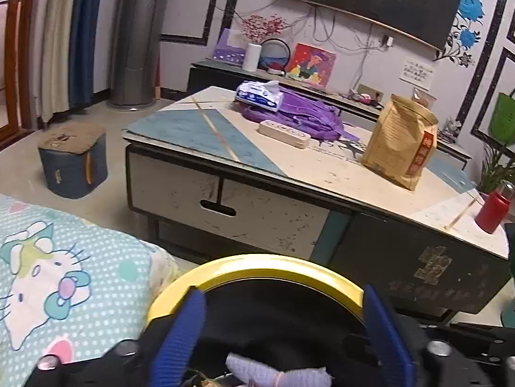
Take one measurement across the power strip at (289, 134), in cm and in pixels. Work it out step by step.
Physical span ≈ 16.5 cm
Edges: (259, 124), (309, 142)
Span in pixels = √((309 - 259)² + (142 - 124)²) = 53 px
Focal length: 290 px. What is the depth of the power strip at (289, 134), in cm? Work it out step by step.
Depth = focal length · physical span / span in pixels = 290 · 16.5 / 53 = 90.3 cm
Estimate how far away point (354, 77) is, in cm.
188.7
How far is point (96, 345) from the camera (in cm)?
14.8
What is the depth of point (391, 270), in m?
0.792
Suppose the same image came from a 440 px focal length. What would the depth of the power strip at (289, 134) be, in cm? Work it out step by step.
Depth = focal length · physical span / span in pixels = 440 · 16.5 / 53 = 137.0 cm
